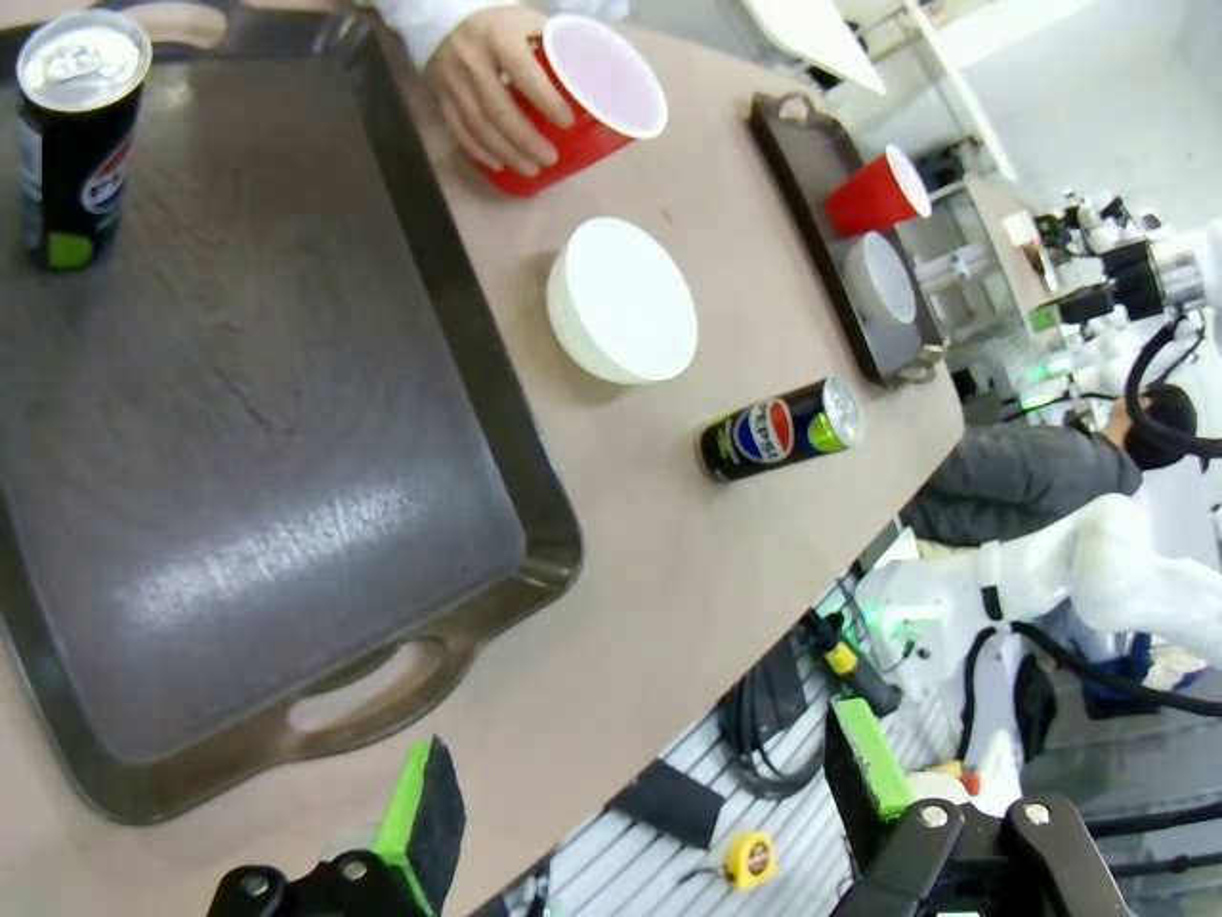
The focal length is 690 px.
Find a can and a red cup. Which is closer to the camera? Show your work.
Can: at (812, 421), depth ~ 43.0 cm
Red cup: at (608, 85), depth ~ 37.2 cm
Compare the depths: 37.2 < 43.0
Closer: red cup
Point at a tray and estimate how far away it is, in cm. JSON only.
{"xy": [277, 476], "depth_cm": 30.0}
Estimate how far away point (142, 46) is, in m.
0.175
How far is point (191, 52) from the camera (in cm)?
29.4
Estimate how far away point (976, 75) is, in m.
3.323
